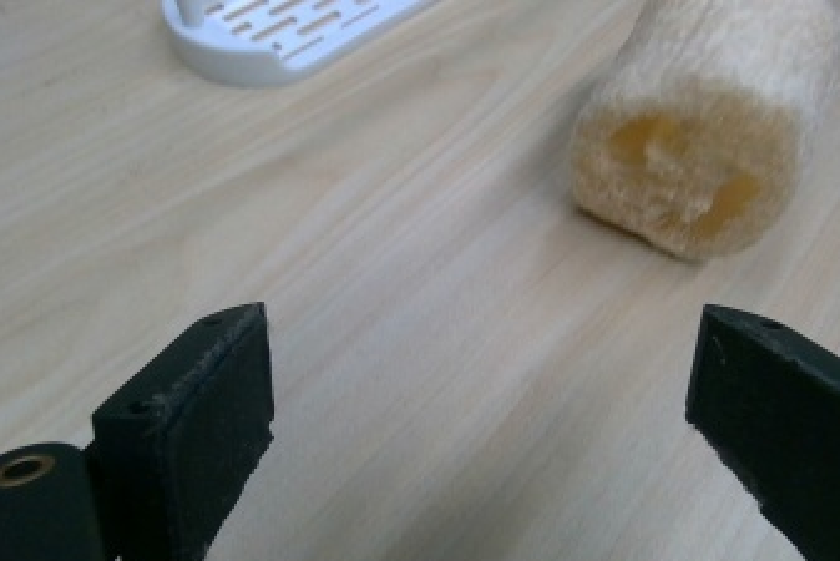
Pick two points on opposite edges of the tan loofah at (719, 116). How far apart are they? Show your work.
Physical size ≈ 5.0 cm
Opposite edges: (607, 79), (808, 146)
Size in pixels = √((808 − 607)² + (146 − 79)²) = 212 px
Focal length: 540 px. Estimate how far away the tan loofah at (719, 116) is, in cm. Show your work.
Distance = focal length × physical size ÷ size in pixels = 540 × 5.0 ÷ 212 = 12.7 cm
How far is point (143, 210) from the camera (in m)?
0.169
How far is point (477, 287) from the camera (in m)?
0.164
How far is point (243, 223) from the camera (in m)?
0.169
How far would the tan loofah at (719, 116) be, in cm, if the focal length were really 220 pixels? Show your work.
Distance = focal length × physical size ÷ size in pixels = 220 × 5.0 ÷ 212 = 5.2 cm
